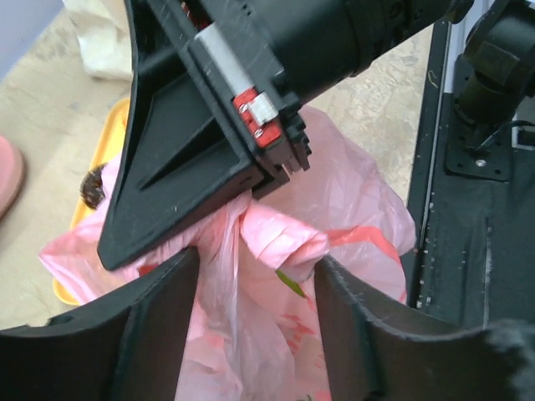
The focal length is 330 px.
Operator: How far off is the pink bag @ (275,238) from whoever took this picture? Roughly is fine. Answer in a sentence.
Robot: It's roughly 0.12 m from the lens.
